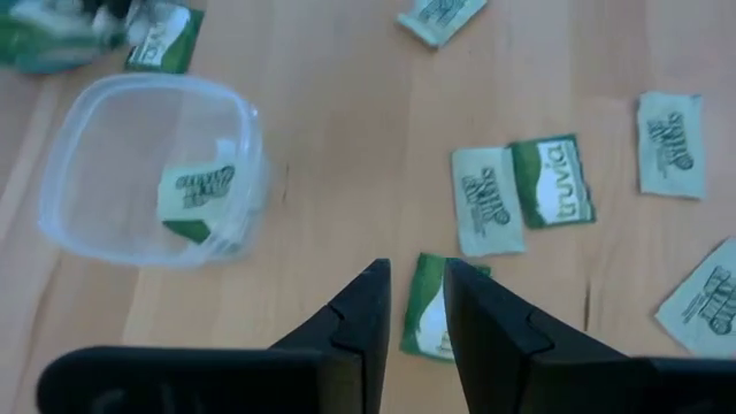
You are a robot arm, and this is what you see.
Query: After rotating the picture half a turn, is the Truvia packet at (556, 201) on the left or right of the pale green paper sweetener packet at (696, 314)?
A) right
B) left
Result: A)
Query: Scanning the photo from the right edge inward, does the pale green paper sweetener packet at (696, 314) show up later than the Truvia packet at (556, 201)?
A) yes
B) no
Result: B)
